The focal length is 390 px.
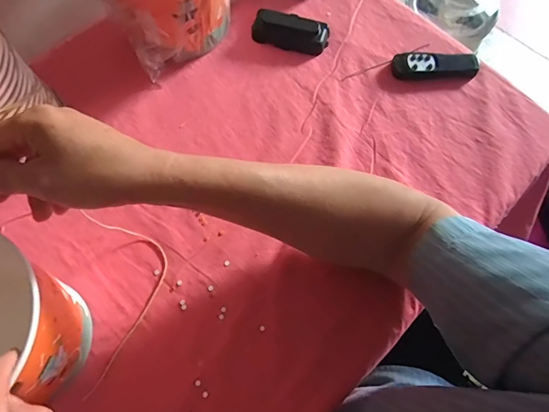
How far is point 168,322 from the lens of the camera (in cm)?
41.2

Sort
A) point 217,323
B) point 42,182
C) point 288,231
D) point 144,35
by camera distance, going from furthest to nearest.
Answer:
point 144,35, point 217,323, point 288,231, point 42,182

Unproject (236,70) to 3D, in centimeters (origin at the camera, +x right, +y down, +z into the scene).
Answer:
(-5.2, -18.9, 54.5)

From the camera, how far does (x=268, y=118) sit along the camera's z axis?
51.2 centimetres

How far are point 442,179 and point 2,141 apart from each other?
44.9 cm

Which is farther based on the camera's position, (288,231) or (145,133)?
(145,133)

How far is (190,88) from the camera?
20.97 inches

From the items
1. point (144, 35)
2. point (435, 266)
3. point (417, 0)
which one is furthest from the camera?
point (417, 0)

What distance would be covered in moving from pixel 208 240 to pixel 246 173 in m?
0.15

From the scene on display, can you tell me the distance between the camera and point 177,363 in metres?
0.40

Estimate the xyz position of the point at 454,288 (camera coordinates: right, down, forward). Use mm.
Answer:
(139, 64, 299)

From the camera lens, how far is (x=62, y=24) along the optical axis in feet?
1.81

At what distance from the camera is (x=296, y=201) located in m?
0.33

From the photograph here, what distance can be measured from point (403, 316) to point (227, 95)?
13.88 inches

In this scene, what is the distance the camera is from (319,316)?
414mm

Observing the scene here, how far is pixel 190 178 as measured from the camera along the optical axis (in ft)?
0.99

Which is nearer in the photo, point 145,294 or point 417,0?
point 145,294

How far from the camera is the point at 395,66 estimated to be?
0.54 meters

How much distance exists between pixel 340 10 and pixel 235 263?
16.18 inches

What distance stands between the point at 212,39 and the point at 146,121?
14.8cm

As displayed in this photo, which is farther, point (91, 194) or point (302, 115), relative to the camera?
point (302, 115)

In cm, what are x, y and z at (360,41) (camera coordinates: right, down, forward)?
(12.5, -23.8, 56.3)

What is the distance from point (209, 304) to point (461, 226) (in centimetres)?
26.2
